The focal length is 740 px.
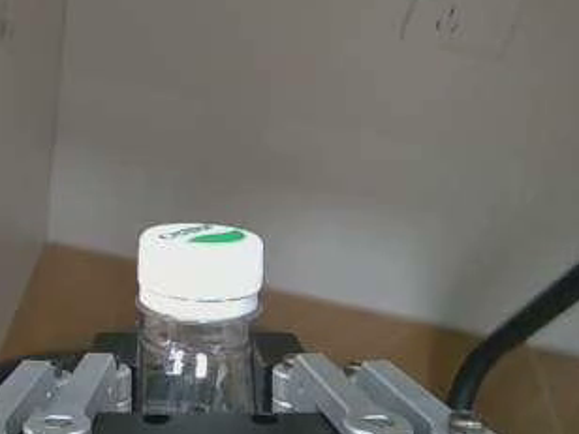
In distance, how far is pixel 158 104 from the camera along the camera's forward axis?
64.3 cm

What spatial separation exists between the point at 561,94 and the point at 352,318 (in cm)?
28.7

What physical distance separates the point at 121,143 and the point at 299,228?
19.0cm

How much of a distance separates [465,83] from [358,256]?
7.92 inches

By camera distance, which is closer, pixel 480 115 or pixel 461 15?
pixel 461 15

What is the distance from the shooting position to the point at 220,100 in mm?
642

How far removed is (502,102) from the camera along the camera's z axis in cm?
65.4

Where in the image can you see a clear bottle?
(202, 322)

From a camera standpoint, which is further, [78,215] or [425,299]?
[425,299]

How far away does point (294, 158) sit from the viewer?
2.223 feet

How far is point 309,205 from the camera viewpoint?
2.331 ft

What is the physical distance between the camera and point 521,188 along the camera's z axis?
0.705 metres

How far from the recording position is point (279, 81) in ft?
2.080

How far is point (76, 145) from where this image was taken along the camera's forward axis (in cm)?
66.7

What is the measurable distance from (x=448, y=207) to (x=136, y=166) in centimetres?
29.1

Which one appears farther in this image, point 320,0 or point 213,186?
point 213,186

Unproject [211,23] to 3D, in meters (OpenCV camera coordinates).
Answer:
(-0.065, -0.160, 0.603)

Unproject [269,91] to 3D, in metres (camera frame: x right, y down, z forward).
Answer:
(-0.018, -0.108, 0.638)
